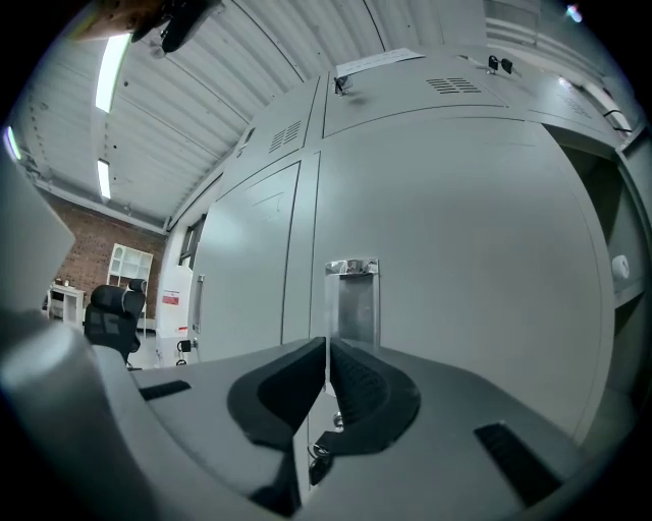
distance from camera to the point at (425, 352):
76 millimetres
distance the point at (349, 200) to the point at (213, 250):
256 millimetres
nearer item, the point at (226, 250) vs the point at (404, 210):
the point at (404, 210)
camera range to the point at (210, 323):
199 millimetres
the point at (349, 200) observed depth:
130 millimetres
